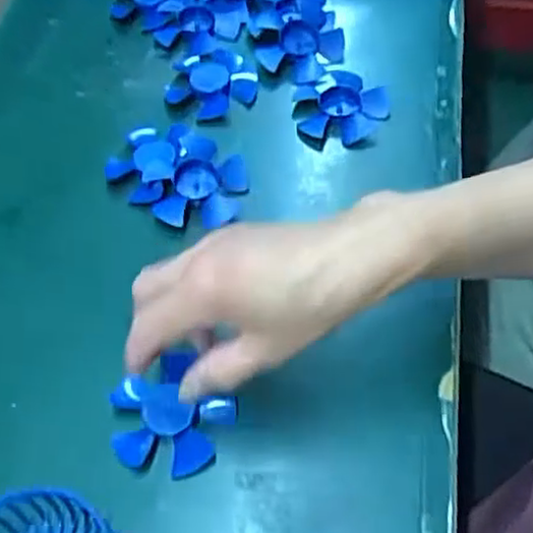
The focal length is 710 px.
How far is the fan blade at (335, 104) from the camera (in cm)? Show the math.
Edges: (293, 108), (389, 108)
Physical size ≈ 7.3 cm
Apparent size = 389 - 293 = 96 px
Distance = focal length × physical size / apparent size = 710 × 7.3 / 96 = 54.0 cm
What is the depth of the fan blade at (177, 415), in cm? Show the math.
Edges: (174, 349), (174, 480)
Physical size ≈ 7.4 cm
Apparent size = 480 - 349 = 131 px
Distance = focal length × physical size / apparent size = 710 × 7.4 / 131 = 40.1 cm
